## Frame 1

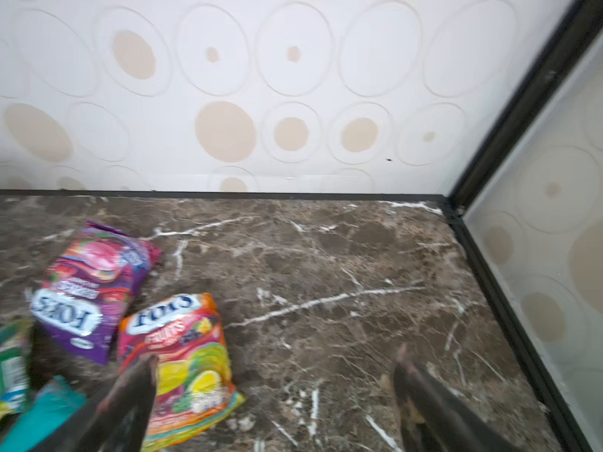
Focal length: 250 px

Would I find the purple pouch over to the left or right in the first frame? left
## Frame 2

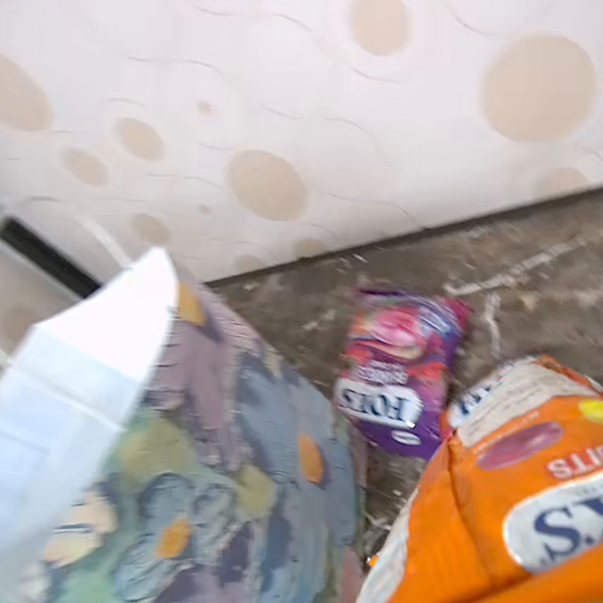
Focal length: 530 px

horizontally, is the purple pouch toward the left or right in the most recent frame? right
